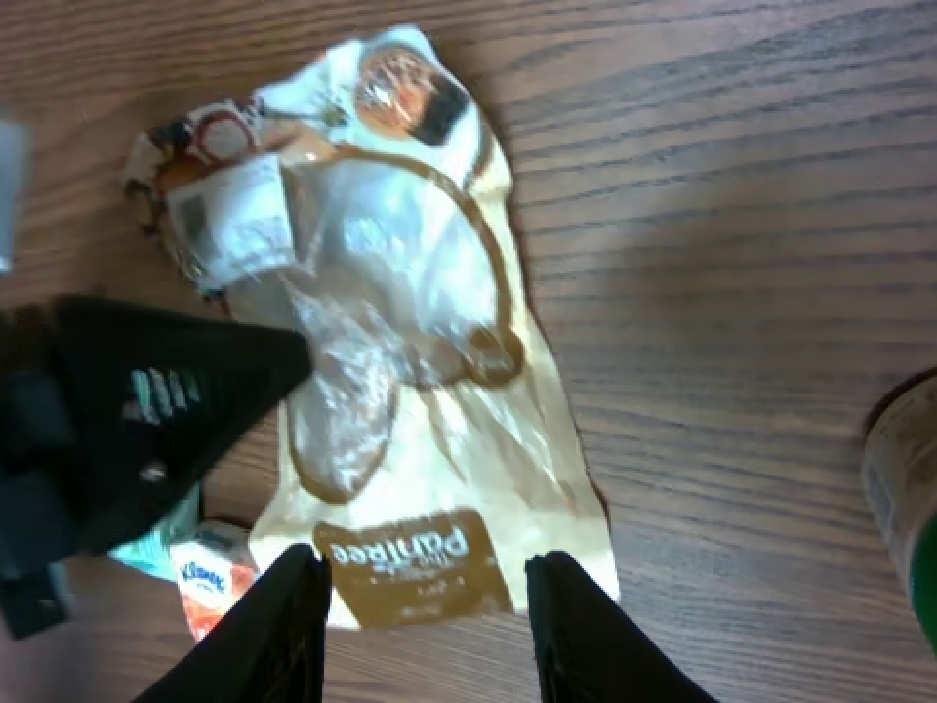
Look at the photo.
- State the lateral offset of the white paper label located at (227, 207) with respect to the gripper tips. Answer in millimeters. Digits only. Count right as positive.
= -80
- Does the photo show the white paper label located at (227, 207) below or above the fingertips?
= above
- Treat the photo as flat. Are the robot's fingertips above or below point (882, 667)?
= above
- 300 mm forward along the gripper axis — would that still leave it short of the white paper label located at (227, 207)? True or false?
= false
